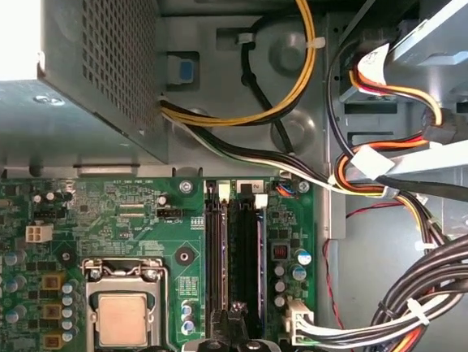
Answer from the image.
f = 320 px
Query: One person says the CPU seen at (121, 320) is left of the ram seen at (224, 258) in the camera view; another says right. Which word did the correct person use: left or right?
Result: left
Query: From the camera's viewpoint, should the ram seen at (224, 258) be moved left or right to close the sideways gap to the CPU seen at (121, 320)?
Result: left
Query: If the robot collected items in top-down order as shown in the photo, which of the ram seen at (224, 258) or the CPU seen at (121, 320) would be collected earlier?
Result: the ram
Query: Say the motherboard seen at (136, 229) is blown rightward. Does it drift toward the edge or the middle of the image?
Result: the middle
